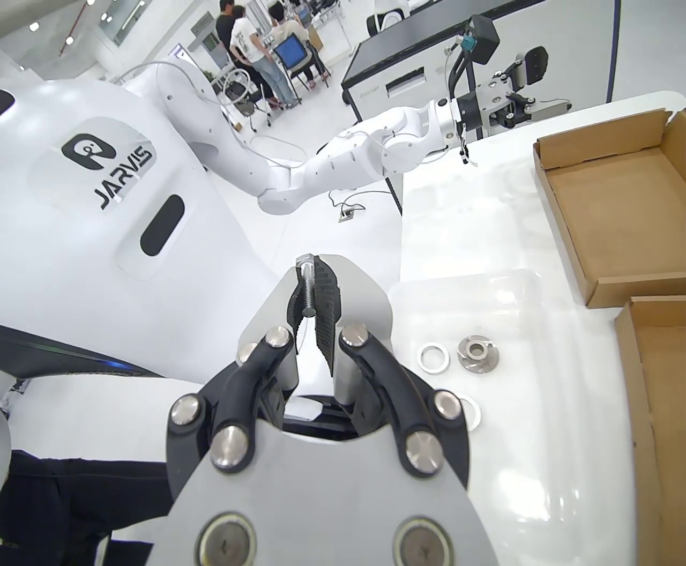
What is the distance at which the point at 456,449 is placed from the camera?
6.1 centimetres

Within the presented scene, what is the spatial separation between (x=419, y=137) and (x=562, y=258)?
308 mm

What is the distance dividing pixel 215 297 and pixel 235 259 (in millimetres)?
53

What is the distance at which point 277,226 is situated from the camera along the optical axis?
2.32m

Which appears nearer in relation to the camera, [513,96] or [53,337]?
[53,337]

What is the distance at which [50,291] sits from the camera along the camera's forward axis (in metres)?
0.17

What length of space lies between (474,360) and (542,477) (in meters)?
0.15

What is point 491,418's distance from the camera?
1.092 feet

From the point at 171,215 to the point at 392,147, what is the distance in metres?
0.37

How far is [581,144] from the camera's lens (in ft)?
1.44

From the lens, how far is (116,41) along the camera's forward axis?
13.710ft

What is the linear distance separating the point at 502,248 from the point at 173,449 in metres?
0.53

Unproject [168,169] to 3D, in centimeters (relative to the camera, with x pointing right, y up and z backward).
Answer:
(-15.5, 9.7, -24.1)

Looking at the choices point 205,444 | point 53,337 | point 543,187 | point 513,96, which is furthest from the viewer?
point 543,187

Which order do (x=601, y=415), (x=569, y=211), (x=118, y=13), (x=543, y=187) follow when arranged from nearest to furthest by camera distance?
(x=601, y=415) → (x=569, y=211) → (x=543, y=187) → (x=118, y=13)

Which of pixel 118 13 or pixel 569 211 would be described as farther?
pixel 118 13

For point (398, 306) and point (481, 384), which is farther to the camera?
point (398, 306)

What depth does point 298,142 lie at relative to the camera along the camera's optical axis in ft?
9.35

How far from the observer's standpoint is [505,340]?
0.38 meters

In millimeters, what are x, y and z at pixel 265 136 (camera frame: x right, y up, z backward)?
(-882, 1793, -3377)

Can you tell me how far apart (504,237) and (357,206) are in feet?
4.80

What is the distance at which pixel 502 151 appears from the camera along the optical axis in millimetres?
568

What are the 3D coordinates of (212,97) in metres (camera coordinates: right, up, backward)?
(-0.182, 0.267, -0.386)
